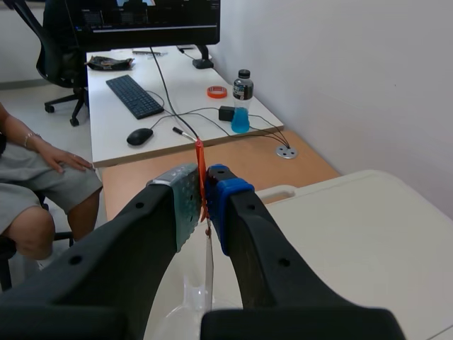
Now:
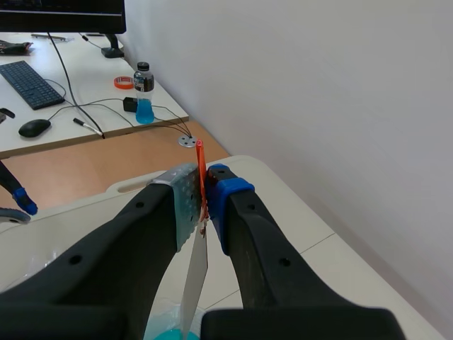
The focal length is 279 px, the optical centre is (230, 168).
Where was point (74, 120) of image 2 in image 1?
[174, 128]
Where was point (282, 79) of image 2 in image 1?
[417, 81]
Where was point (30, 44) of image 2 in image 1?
[132, 59]
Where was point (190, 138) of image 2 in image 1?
[288, 148]
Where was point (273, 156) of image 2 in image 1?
[394, 171]
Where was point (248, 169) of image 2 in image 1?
[383, 187]
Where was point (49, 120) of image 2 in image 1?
[151, 129]
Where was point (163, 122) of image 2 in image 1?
[259, 132]
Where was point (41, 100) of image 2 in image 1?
[144, 110]
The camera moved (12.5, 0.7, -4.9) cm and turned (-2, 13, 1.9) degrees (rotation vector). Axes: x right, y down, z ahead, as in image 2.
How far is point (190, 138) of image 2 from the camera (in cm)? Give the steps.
In image 1: (288, 148)
Lens distortion: small
Without the rotation = (288, 148) rotated by (2, -13, -1.9) degrees = (223, 138)
Shift in x = 223 - 190 = 33 px
Pixels from centre = 223 - 230 = -7 px
Depth = (focal length * move right - pixels from centre * move ahead) / shift = (279 * 12.5 - (-7) * (-4.9)) / 33 = (3487.5 - 34.3) / 33 = 3453.2 / 33 = 104.6 cm
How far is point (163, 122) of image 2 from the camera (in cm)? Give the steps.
In image 1: (259, 132)
Lens distortion: small
Without the rotation = (259, 132) rotated by (2, -13, -1.9) degrees = (194, 122)
Shift in x = 194 - 163 = 31 px
Pixels from centre = 194 - 230 = -36 px
Depth = (focal length * move right - pixels from centre * move ahead) / shift = (279 * 12.5 - (-36) * (-4.9)) / 31 = (3487.5 - 176.4) / 31 = 3311.1 / 31 = 106.8 cm
